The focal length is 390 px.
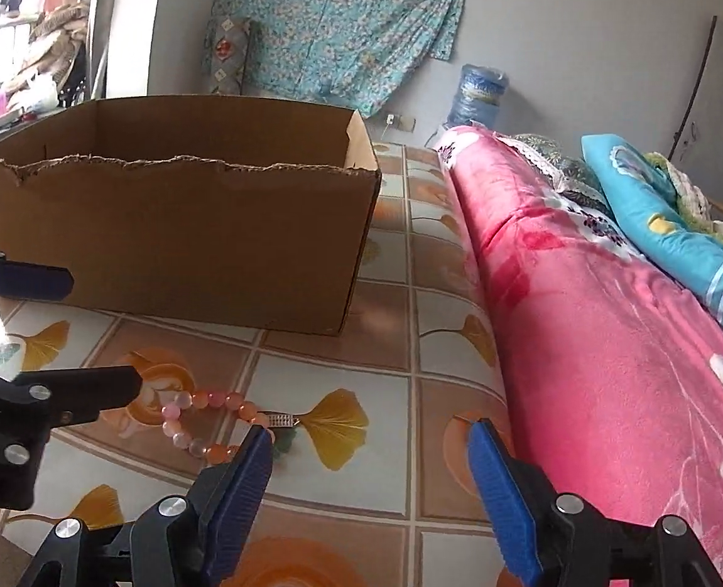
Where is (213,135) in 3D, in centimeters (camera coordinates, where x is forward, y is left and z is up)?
(36.7, 15.6, 17.2)

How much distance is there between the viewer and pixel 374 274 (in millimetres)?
322

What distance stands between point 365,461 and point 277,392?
0.209 ft

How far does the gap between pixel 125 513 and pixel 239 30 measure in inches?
86.30

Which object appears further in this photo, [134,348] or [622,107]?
[622,107]

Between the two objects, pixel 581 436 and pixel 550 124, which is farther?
pixel 550 124

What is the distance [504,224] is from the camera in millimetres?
455

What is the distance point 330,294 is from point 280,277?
3.2cm

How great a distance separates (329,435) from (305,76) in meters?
2.194

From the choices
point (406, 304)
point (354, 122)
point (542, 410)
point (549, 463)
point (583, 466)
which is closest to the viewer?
point (583, 466)

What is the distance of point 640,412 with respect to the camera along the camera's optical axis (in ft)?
0.653

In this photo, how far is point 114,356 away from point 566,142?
7.860 ft

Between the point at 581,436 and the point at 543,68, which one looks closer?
the point at 581,436

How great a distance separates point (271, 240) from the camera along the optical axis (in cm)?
20.8

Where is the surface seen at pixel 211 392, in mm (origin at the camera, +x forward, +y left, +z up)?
(197, 83, -53)

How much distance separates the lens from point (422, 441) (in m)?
0.197

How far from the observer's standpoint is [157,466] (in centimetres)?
15.5

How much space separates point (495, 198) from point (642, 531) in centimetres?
51.1

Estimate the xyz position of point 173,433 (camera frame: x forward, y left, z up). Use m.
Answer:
(0.170, 0.096, -0.068)

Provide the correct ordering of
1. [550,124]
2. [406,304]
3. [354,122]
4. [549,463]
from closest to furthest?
1. [549,463]
2. [406,304]
3. [354,122]
4. [550,124]

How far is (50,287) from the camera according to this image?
0.157 m

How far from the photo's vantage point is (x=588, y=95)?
1746 mm

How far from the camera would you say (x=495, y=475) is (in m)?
0.083
